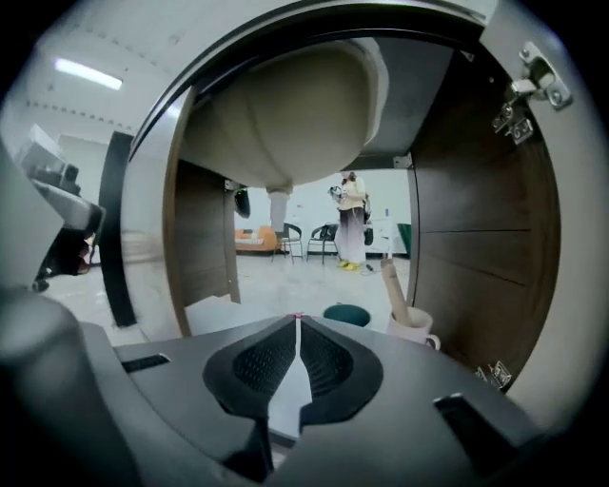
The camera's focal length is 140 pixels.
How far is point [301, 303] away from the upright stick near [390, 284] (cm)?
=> 82.8
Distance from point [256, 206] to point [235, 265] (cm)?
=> 334.6
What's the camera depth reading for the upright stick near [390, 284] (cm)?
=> 26.1
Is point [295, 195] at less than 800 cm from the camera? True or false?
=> true
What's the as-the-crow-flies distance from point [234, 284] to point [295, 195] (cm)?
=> 301.7
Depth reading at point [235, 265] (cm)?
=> 65.6
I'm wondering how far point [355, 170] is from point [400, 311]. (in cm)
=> 44.4
